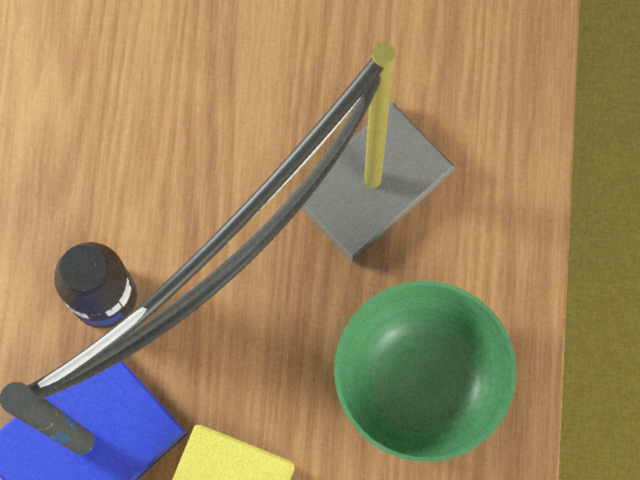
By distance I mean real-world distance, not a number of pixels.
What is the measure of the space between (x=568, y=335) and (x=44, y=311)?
0.945 metres

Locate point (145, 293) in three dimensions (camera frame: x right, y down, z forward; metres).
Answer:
(-0.121, 0.037, 1.201)

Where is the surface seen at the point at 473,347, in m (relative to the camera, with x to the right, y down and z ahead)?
(0.105, 0.073, 1.179)

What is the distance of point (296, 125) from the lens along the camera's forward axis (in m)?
1.225

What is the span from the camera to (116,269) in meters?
1.126

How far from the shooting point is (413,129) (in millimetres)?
1209

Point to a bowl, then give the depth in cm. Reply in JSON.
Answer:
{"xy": [425, 371], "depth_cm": 118.4}

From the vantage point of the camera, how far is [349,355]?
116.3 centimetres

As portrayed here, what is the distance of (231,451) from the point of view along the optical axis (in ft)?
3.758

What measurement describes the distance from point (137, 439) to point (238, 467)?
7.4cm

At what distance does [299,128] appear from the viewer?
48.23 inches

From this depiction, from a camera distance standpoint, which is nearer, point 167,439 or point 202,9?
point 167,439

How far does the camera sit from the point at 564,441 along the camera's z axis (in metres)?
1.985

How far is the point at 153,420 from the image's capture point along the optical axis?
3.831 ft

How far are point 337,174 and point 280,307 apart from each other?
10.1cm

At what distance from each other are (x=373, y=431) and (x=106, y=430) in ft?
0.592
